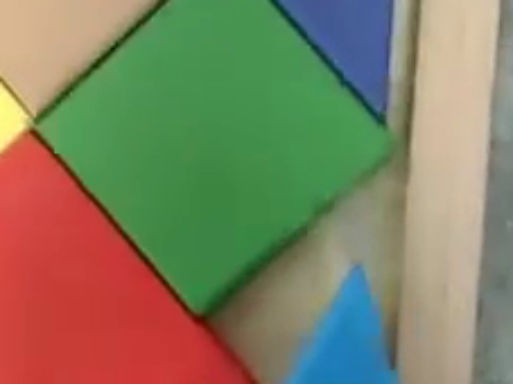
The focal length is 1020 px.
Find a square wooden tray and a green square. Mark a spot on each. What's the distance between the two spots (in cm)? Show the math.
Square wooden tray: pixel (450, 132), depth ≈ 14.5 cm
Green square: pixel (215, 132), depth ≈ 15.0 cm
Gap across the image ≈ 3.4 cm
Depth gap = 15.0 - 14.5 = 0.5 cm
Distance = √(gap across the image² + depth gap²) = √(3.4² + 0.5²) = 3.4 cm
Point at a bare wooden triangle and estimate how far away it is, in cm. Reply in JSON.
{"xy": [25, 7], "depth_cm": 15.3}
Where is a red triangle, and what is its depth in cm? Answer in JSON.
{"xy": [3, 346], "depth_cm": 16.0}
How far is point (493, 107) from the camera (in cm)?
14.4
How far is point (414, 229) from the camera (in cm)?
14.8
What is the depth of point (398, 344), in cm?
15.0
